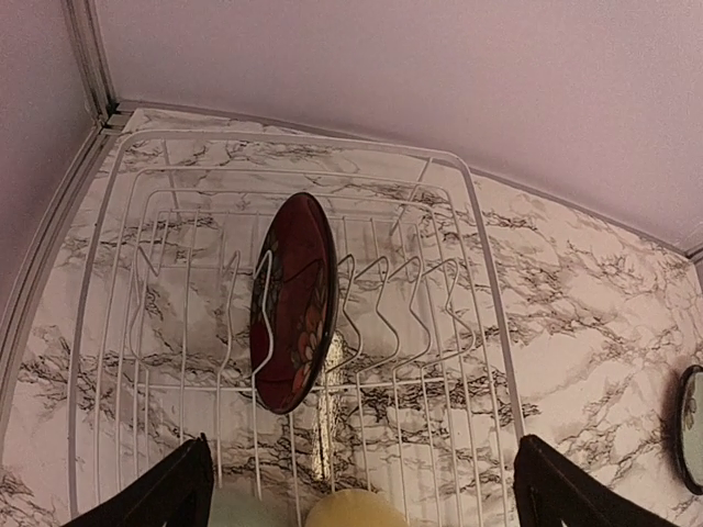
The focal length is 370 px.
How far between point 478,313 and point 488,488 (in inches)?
7.46

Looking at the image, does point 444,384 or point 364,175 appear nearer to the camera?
point 444,384

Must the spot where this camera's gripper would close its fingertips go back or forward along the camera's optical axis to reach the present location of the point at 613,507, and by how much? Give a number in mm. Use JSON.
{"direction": "back", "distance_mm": 42}

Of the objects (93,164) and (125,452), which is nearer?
(125,452)

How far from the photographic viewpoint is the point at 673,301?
522mm

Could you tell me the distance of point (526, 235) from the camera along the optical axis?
18.58 inches

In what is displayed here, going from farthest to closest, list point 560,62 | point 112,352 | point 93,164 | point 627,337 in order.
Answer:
point 627,337
point 93,164
point 560,62
point 112,352

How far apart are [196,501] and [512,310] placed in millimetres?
401

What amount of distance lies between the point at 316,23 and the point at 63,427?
0.478m

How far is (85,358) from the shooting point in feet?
0.895

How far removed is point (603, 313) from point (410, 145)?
1.213ft

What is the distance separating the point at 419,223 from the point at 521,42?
24.8cm

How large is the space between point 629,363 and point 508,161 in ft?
1.152

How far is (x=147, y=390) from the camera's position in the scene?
0.277 metres

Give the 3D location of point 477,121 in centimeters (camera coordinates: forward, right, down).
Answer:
(44.6, 15.6, -19.7)

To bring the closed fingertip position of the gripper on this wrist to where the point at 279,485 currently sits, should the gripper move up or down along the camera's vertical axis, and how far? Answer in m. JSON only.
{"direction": "down", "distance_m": 0.130}

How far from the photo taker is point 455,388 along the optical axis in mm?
353

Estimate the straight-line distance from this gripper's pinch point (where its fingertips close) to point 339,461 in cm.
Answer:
23.4

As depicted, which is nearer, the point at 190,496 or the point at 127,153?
the point at 190,496

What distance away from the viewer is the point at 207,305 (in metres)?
0.328

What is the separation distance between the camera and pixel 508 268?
1.435 ft

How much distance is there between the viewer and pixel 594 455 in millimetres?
354

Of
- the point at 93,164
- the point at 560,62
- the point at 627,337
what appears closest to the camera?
the point at 560,62

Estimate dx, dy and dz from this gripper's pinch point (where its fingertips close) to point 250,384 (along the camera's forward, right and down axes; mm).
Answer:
(214, -96, 47)

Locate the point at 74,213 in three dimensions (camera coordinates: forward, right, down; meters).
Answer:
(0.328, -0.319, -0.064)

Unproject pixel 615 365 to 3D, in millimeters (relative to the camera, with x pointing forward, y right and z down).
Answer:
(420, 358, 132)

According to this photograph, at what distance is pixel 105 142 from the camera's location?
38.3cm
